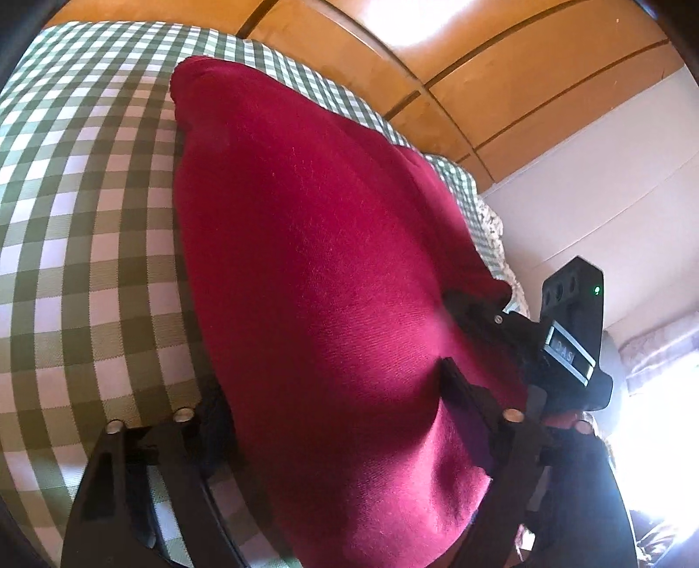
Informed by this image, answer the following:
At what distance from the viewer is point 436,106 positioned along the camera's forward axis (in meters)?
0.524

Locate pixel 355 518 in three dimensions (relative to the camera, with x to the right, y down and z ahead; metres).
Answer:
(0.002, 0.076, 0.063)

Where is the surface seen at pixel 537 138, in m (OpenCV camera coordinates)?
(0.677, -0.534, 0.695)

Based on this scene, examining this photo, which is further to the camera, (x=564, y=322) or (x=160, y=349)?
(x=564, y=322)

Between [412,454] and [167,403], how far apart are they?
0.096 metres

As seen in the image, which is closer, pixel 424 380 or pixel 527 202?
pixel 424 380

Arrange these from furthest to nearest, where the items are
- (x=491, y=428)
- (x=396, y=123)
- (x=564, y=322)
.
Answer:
1. (x=396, y=123)
2. (x=564, y=322)
3. (x=491, y=428)

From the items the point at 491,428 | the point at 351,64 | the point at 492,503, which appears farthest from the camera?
the point at 351,64

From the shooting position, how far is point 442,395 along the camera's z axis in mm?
104

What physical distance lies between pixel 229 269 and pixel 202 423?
52 millimetres

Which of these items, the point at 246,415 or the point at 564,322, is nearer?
the point at 246,415

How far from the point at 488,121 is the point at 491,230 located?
1.244ft

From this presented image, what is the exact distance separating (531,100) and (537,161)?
0.408 m

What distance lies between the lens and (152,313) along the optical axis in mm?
92

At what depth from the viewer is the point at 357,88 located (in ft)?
1.410

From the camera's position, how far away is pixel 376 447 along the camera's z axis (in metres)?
0.078

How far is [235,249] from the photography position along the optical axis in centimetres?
8.4

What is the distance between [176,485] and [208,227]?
8.3 centimetres

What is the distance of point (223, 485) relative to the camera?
70mm

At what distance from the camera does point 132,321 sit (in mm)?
84

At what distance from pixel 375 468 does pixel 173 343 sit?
9.2 cm

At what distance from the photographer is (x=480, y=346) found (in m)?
0.148

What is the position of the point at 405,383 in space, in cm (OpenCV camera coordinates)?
(2.0, 3.6, 9.3)
